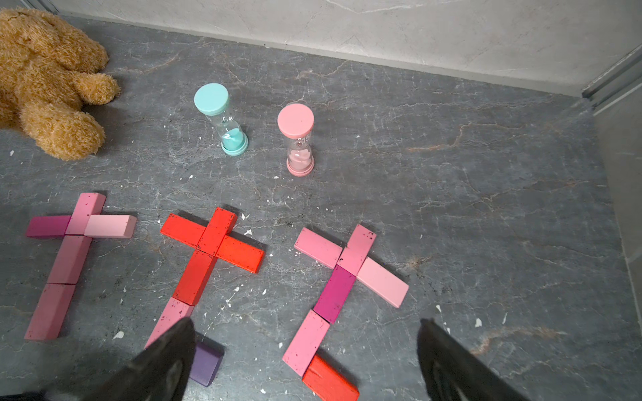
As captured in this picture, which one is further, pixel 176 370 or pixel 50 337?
pixel 50 337

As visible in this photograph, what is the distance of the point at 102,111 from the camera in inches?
16.30

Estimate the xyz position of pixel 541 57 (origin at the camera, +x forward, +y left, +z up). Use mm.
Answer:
(387, -401, 229)

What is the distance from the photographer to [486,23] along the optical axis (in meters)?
0.37

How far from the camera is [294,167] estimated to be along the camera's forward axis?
0.35m

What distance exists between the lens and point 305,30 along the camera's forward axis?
0.45 m

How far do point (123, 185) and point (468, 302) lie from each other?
52.2 cm

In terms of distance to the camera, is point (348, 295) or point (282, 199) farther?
point (282, 199)

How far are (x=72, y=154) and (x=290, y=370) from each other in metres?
0.42

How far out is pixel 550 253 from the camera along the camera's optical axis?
29.9 centimetres

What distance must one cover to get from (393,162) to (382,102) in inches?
4.50

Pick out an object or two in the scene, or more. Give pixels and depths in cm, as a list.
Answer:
- purple block (205, 361): 25.9 cm

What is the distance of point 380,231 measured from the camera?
0.32 m

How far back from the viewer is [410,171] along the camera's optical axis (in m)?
0.35

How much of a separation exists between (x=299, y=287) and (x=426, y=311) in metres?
0.16

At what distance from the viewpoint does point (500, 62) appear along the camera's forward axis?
1.334 feet

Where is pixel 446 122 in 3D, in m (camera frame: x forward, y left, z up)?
(0.377, -0.231, 0.123)

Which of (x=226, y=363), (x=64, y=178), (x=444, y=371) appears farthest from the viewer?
(x=64, y=178)
